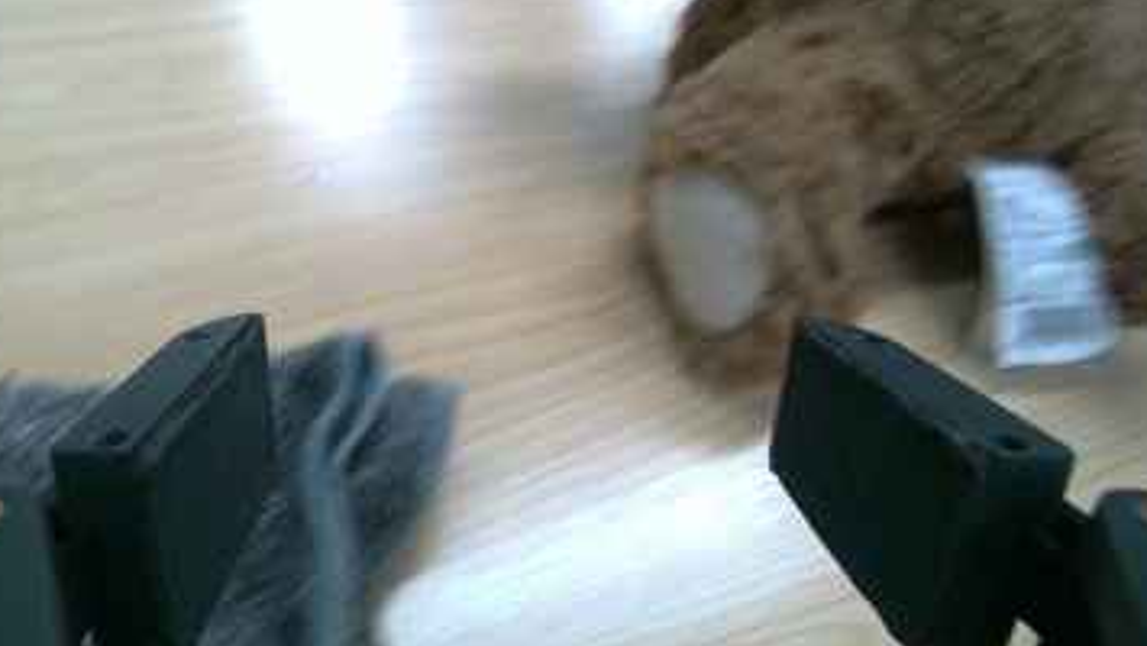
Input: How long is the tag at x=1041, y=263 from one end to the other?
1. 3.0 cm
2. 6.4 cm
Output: 2.
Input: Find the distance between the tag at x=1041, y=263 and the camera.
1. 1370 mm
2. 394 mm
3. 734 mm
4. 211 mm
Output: 4.
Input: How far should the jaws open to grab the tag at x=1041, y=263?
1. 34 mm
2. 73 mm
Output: 1.
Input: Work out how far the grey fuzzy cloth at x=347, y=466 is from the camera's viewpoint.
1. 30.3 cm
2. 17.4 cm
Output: 2.
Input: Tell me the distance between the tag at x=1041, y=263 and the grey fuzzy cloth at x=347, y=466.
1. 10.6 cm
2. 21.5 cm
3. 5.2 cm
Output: 2.
